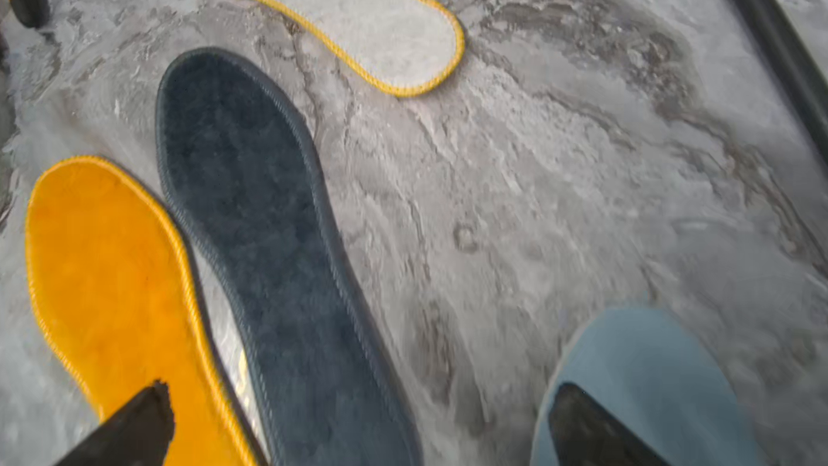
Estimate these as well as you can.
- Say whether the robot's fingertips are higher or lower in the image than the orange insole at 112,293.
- The robot's fingertips are lower in the image.
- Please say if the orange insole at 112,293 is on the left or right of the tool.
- Left, I think.
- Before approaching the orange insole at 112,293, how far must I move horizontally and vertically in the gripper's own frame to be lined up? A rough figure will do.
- Move 13cm left and 5cm down.
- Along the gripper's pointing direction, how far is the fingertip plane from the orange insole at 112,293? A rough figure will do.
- Roughly 9cm.
